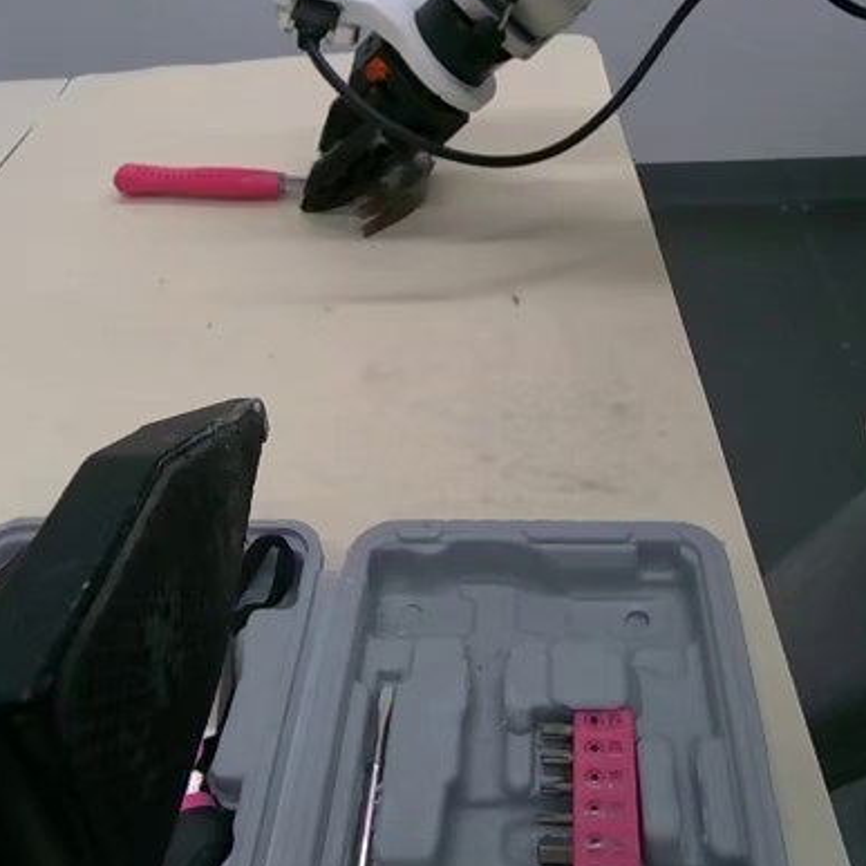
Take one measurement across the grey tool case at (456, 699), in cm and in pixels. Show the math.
True size ≈ 14.4 cm
Endpoints: (233, 699), (755, 699)
Size in pixels = 755 − 233 = 522 px
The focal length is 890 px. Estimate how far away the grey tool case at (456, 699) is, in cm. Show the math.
Depth = focal length × true size / size in pixels = 890 × 14.4 / 522 = 24.6 cm
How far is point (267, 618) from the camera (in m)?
0.265
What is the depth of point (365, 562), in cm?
27.3
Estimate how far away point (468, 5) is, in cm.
39.8
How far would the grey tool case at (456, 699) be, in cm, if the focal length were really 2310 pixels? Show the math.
Depth = focal length × true size / size in pixels = 2310 × 14.4 / 522 = 63.7 cm
